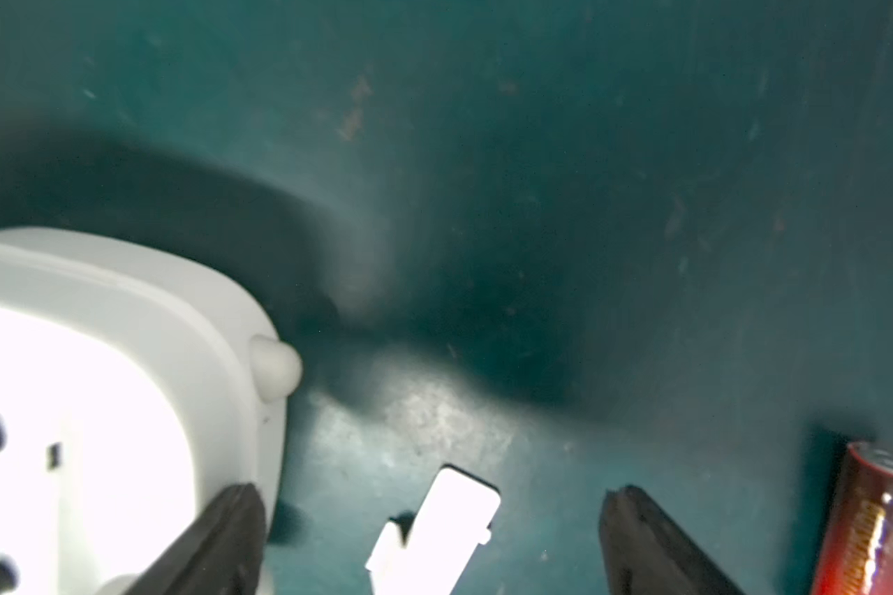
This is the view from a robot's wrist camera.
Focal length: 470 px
the battery at (864,556) relative to gripper (mm; use signs: + is right and down and forward): [+97, +18, +6]
Wrist-cam up/down from the gripper's centerline toward the white cover at (430,563): down
